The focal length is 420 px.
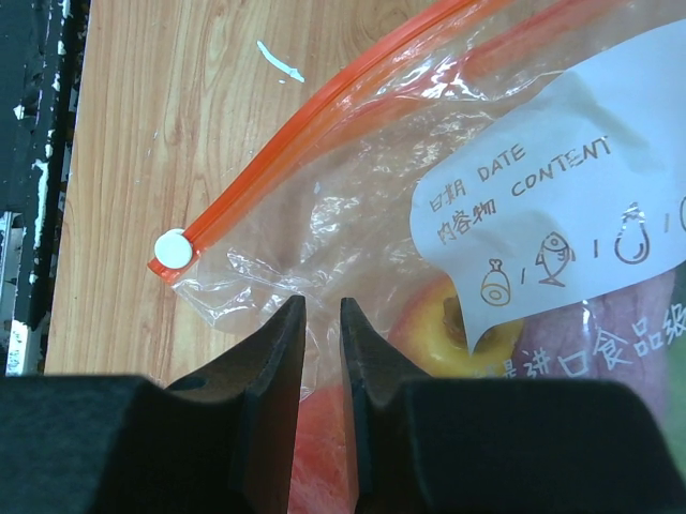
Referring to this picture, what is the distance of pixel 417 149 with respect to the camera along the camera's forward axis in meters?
0.21

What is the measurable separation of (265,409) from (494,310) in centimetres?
6.9

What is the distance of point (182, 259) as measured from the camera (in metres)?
0.18

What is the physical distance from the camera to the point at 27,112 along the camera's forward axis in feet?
0.75

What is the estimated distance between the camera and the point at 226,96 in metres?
0.22

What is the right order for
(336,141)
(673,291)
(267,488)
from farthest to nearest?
(336,141) → (673,291) → (267,488)

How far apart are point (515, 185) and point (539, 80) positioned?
30mm

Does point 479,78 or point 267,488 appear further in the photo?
point 479,78

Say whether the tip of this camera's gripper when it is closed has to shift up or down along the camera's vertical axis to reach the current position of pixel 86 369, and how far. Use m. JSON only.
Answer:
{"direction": "down", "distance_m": 0.042}

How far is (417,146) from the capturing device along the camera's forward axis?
0.21 metres

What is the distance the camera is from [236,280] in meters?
0.21

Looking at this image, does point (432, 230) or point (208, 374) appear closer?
point (208, 374)

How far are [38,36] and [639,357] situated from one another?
0.31 m

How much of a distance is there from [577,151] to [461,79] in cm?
3.7

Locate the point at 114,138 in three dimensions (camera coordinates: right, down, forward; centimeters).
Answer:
(-12.4, -6.3, 22.6)

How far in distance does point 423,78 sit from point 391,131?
101 mm

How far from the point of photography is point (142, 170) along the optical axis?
8.83 inches

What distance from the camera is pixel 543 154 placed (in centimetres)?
10.0

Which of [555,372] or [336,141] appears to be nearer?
[555,372]

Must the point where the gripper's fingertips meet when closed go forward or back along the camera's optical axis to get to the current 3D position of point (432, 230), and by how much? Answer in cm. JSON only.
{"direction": "back", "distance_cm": 3.1}

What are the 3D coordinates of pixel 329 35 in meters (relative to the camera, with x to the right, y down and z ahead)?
(-0.006, -0.118, 0.223)

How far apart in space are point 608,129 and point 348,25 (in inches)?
6.64

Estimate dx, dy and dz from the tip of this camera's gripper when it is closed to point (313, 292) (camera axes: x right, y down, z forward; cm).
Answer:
(-0.7, 0.0, 6.6)

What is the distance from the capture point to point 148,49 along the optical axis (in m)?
0.23

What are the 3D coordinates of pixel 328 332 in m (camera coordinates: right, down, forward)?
(-0.006, 0.040, 0.215)

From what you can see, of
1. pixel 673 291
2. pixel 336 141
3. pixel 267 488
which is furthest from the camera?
pixel 336 141

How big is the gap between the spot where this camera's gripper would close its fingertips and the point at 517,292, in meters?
0.07
